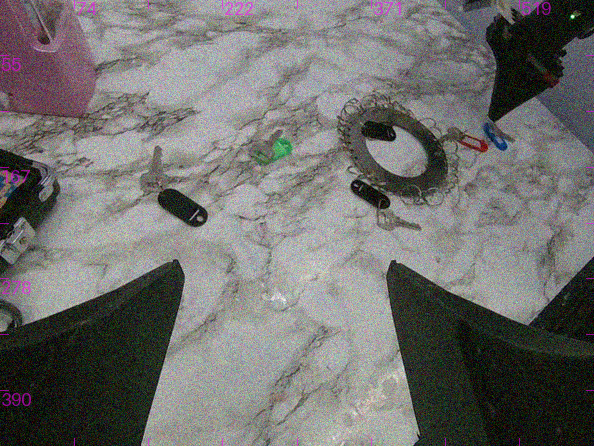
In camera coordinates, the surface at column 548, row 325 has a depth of 393 mm.
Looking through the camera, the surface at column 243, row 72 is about 443 mm away.
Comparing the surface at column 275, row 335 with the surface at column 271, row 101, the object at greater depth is the surface at column 271, row 101.
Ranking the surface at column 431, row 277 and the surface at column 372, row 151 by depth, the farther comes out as the surface at column 372, row 151.
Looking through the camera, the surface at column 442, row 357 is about 96 mm away.
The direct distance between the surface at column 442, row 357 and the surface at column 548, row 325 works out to 386 mm.
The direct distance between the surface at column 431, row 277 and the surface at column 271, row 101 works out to 268 mm.
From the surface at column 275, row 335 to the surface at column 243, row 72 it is 317 mm.
